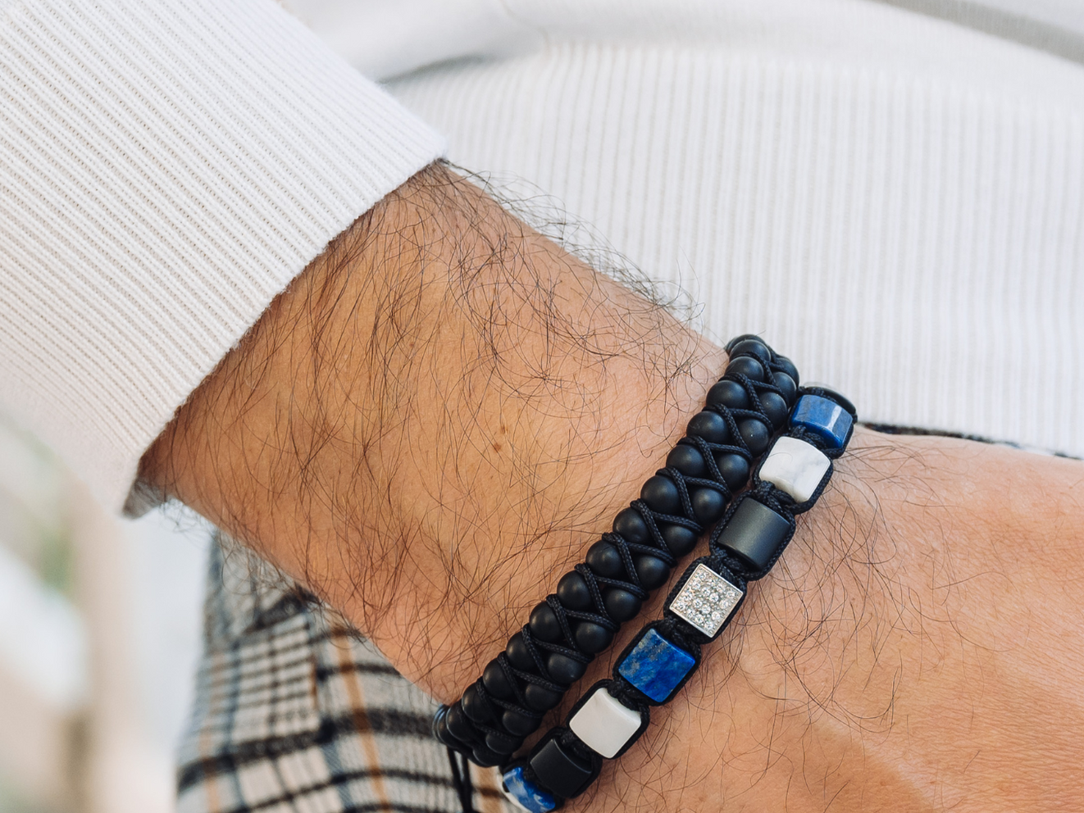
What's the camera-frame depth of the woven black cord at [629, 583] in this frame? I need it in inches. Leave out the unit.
9.7
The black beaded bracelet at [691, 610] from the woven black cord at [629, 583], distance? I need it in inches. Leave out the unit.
0.3
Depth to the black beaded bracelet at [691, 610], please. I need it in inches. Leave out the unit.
9.7
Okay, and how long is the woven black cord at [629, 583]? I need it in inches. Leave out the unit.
2.6
